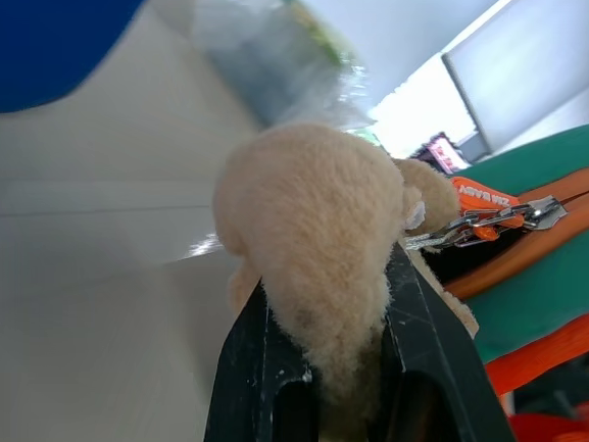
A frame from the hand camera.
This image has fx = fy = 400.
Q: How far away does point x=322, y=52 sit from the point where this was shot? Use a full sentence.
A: The estimated depth of point x=322, y=52 from the camera is 0.456 metres.
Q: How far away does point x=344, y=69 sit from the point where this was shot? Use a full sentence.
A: The estimated depth of point x=344, y=69 from the camera is 0.468 metres.
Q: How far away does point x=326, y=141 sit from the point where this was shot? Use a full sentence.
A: The estimated depth of point x=326, y=141 from the camera is 0.072 metres.
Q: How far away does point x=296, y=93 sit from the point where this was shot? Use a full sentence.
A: The estimated depth of point x=296, y=93 from the camera is 0.468 metres.
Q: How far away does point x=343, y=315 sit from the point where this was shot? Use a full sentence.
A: The estimated depth of point x=343, y=315 from the camera is 0.060 metres.
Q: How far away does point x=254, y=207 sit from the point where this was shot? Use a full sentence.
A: The estimated depth of point x=254, y=207 from the camera is 0.070 metres.
